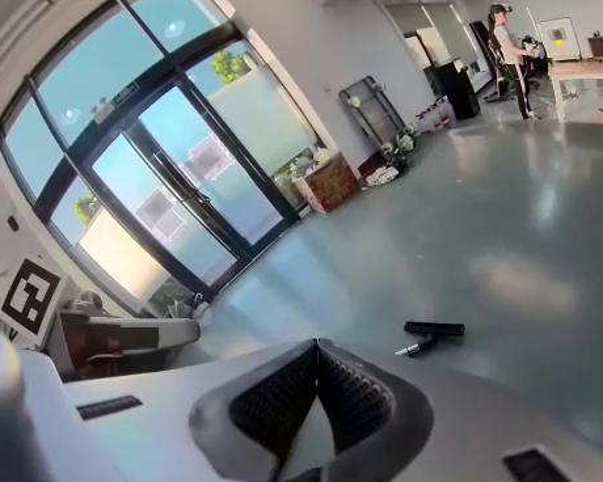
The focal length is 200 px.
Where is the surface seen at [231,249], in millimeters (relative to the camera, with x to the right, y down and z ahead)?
(-908, 109, 2519)

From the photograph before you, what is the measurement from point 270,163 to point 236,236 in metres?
1.036

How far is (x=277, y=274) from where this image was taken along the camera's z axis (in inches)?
76.12

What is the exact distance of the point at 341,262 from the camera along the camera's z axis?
1441mm

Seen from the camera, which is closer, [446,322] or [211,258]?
[446,322]

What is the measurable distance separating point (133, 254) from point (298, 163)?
8.027 feet

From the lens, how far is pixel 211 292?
253.9 centimetres

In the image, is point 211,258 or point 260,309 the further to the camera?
point 211,258

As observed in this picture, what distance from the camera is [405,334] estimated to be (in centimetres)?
75.5

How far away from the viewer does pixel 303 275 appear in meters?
1.631

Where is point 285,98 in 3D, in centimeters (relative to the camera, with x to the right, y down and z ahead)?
(-23.9, -184.5, 227.6)

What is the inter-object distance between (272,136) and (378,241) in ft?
6.313

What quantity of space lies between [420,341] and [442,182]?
1.309 metres

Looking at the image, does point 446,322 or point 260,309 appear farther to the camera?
point 260,309

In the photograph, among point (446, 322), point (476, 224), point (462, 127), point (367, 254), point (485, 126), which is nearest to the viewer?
point (446, 322)

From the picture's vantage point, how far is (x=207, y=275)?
2.511 metres

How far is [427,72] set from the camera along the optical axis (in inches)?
102.58

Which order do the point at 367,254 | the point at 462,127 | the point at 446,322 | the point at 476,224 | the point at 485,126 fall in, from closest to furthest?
1. the point at 446,322
2. the point at 476,224
3. the point at 367,254
4. the point at 485,126
5. the point at 462,127

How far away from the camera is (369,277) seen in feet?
3.814

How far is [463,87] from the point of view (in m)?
2.183

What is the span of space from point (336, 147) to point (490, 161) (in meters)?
1.721

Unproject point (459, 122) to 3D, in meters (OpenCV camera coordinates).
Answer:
(2.359, -1.833, 2.230)

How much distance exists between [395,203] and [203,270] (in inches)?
93.36
